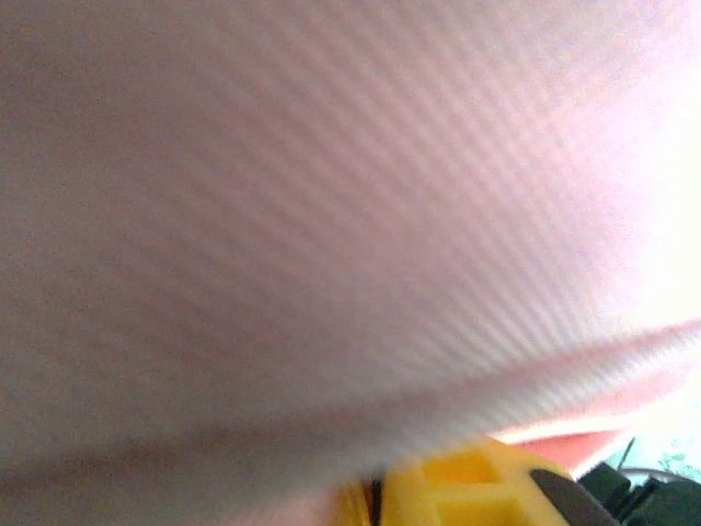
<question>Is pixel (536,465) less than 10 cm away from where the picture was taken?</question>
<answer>yep</answer>
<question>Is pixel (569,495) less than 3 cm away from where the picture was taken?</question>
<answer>nope</answer>
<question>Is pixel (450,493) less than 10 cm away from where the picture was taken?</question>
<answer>yep</answer>
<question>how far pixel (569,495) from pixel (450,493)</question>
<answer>1.6 cm</answer>
